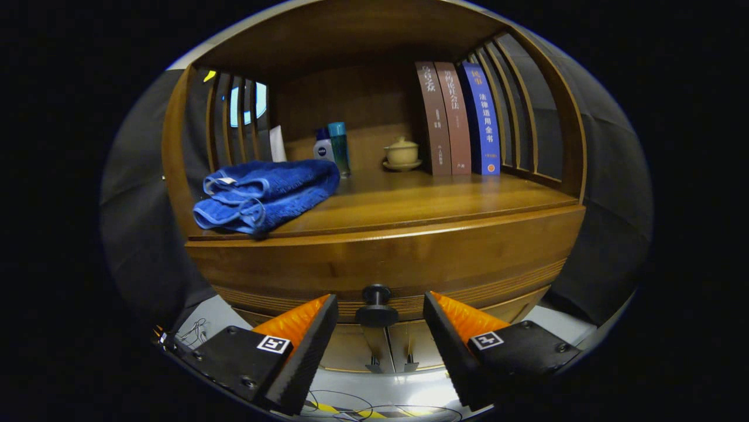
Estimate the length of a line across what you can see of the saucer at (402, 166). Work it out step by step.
Physical size ~ 7.4 cm
Edges: (384, 165), (419, 165)
Apparent size = 419 - 384 = 35 px
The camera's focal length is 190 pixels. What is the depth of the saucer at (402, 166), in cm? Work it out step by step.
Depth = focal length * physical size / apparent size = 190 * 7.4 / 35 = 40.2 cm
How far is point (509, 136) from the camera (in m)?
0.274
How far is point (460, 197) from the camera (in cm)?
19.6
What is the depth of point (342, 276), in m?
0.158
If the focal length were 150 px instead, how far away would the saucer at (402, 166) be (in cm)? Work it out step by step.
Depth = focal length * physical size / apparent size = 150 * 7.4 / 35 = 31.7 cm
